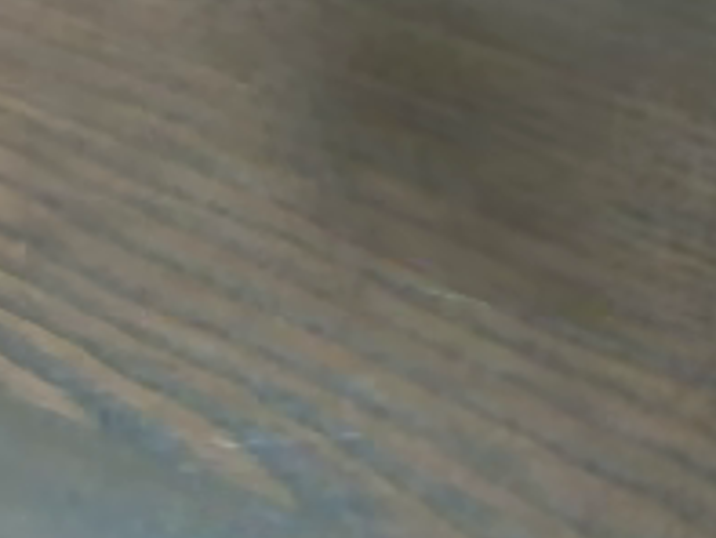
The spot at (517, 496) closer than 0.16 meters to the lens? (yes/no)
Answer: No.
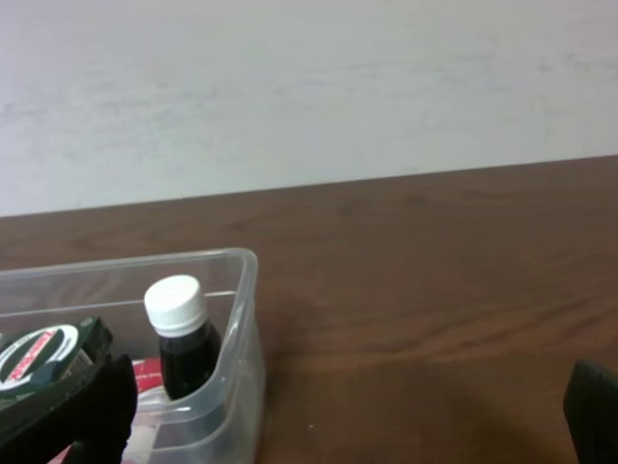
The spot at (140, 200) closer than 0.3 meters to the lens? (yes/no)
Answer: No.
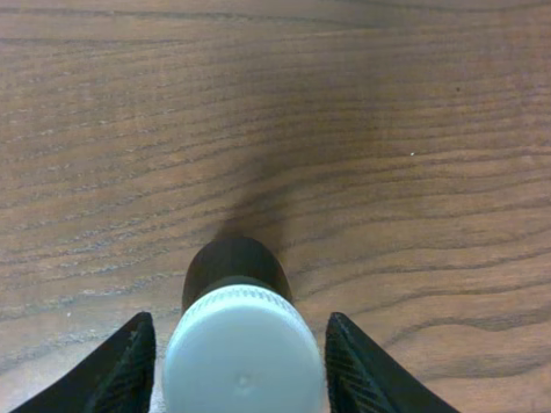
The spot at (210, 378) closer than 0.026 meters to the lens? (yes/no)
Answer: No.
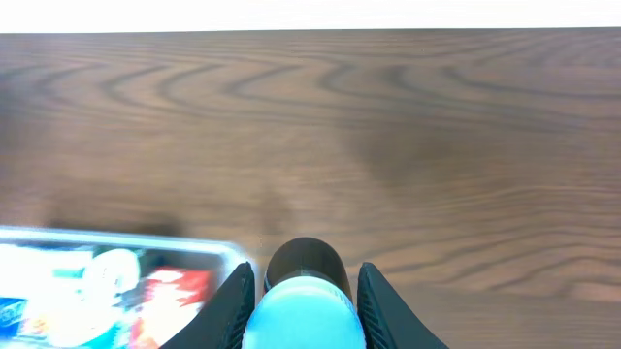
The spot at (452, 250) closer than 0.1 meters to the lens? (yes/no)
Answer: No.
